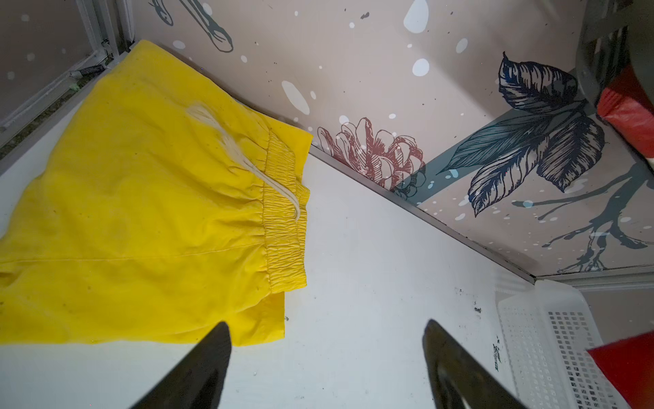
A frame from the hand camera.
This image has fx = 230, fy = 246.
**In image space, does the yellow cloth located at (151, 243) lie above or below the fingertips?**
above

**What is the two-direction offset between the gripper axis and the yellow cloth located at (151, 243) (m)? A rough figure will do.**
left by 0.17 m / down by 0.05 m

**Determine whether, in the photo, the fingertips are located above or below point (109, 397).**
above

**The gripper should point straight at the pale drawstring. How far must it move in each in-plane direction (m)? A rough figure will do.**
left by 0.15 m / up by 0.05 m

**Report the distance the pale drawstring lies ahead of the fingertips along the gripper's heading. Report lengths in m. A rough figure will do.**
0.23 m

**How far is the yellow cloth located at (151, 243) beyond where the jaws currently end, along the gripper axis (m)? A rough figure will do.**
0.13 m

